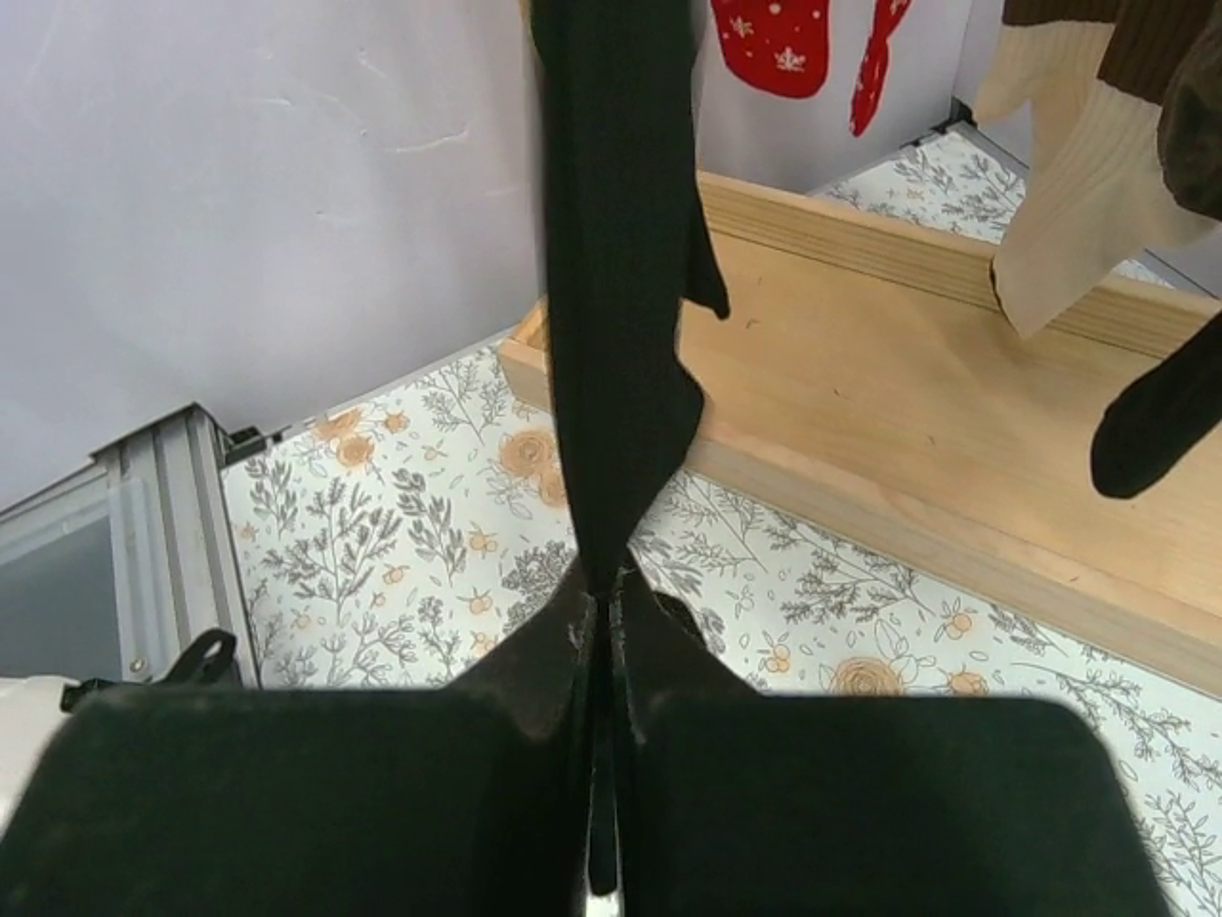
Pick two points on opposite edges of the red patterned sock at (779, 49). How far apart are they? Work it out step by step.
True size ≈ 7.1 cm
Edges: (722, 49), (829, 49)
Size in the image = 829 - 722 = 107 px
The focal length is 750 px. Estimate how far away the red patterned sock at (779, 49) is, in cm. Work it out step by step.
Distance from the camera = focal length · true size / size in the image = 750 · 7.1 / 107 = 49.8 cm
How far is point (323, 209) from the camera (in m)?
0.546
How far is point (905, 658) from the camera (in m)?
0.437
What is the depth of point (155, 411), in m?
0.612
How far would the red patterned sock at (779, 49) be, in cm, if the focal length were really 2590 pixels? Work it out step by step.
Distance from the camera = focal length · true size / size in the image = 2590 · 7.1 / 107 = 171.9 cm
